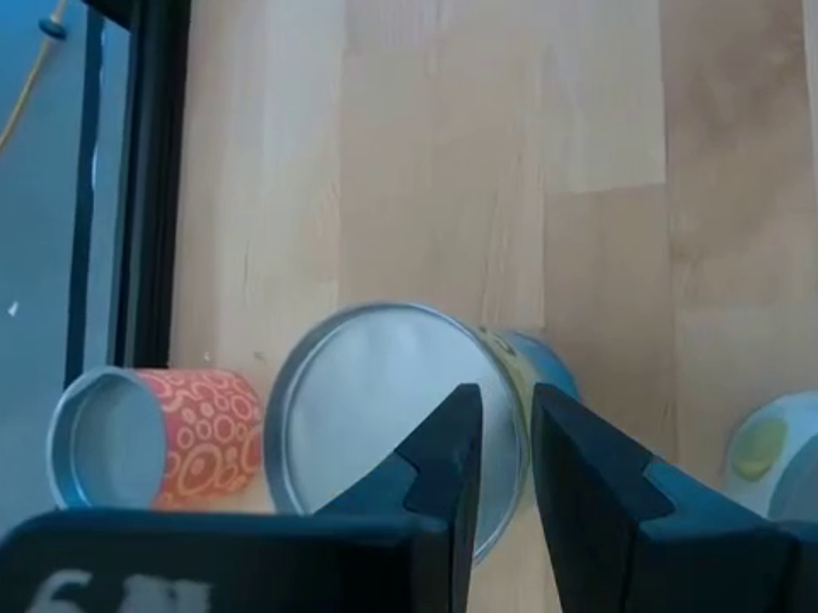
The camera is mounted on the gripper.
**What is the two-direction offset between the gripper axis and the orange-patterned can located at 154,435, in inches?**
4.9 inches left; 2.4 inches down

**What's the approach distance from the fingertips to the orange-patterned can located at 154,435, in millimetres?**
84 millimetres

